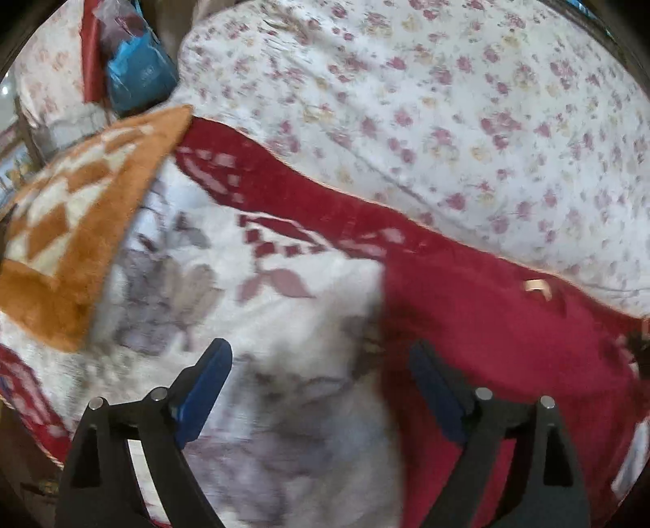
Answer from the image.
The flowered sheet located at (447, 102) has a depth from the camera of 11 inches.
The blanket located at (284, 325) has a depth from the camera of 8 inches.
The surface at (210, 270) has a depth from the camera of 10 inches.
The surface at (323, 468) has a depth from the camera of 5 inches.
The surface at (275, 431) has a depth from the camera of 5 inches.
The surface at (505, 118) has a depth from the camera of 9 inches.
